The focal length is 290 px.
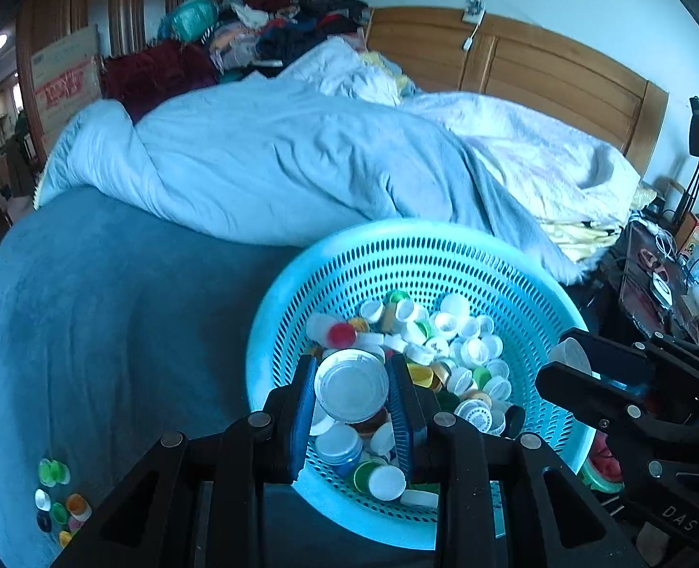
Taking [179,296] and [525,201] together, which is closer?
[179,296]

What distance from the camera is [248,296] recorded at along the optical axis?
414 mm

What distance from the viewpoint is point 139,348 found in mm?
330

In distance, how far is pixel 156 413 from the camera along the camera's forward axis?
0.889 ft

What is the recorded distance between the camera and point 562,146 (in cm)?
54.8

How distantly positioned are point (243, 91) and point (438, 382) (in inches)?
45.12

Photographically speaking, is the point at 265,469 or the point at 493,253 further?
the point at 493,253

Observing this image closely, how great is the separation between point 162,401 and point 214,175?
44.5cm

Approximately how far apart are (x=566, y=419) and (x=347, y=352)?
264 mm

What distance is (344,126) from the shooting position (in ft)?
1.883

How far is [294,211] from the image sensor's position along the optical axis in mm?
497

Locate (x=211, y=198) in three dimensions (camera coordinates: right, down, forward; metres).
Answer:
(-0.264, -0.164, 0.500)

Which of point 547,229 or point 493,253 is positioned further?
point 547,229

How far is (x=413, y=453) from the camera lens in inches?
2.67

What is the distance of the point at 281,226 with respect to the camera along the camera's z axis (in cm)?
48.6

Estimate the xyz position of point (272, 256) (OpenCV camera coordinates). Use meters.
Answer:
(-0.128, -0.047, 0.479)

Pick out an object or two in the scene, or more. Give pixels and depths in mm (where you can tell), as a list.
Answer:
- rumpled pale duvet [276,168]: 541 mm
- round white lid [351,386]: 108 mm
- teal perforated basket [396,249]: 370 mm
- blue sheet [109,326]: 347 mm
- cluttered nightstand [668,273]

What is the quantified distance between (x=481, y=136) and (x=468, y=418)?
62.1cm
